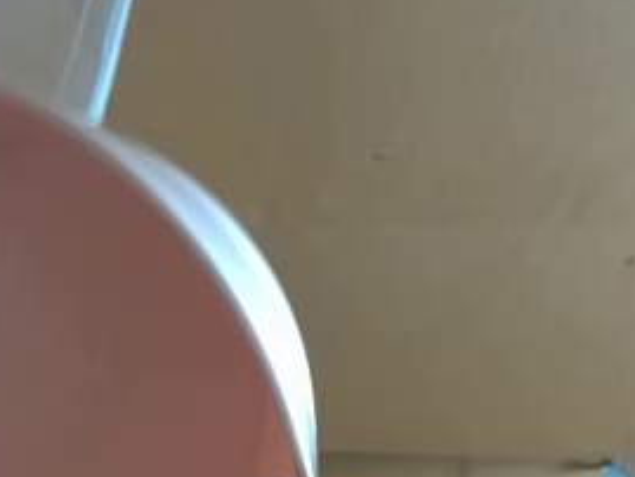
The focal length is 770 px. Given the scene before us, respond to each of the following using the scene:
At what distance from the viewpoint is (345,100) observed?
64.9cm

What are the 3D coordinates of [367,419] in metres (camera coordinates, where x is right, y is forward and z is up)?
(0.077, 1.189, -0.280)

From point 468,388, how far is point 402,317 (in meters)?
0.223

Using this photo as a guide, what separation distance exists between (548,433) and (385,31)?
2.744 ft

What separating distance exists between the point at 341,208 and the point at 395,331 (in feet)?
0.840

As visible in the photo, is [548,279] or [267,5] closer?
[267,5]

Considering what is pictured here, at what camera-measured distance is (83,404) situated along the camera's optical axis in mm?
122

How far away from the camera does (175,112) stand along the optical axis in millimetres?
667

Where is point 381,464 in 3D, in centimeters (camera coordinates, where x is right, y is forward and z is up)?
(10.8, 129.9, -38.3)

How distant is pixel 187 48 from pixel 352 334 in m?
0.478

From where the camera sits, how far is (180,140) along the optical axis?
69.5cm

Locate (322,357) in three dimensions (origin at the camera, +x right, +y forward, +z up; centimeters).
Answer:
(0.6, 102.4, -15.9)

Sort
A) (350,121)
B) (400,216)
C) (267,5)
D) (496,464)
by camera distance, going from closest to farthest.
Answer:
(267,5), (350,121), (400,216), (496,464)

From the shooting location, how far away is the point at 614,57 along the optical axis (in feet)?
1.969

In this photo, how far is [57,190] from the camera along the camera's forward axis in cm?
11.6

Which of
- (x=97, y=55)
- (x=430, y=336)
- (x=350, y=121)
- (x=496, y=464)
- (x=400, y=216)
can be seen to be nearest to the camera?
(x=97, y=55)

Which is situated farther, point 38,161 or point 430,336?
point 430,336

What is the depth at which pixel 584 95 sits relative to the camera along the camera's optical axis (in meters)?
0.634

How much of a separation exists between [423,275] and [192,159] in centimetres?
29.6

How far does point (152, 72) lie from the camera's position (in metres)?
0.630

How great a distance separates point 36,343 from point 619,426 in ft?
3.965

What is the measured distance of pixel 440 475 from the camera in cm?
129.3

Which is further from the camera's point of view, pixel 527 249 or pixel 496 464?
pixel 496 464
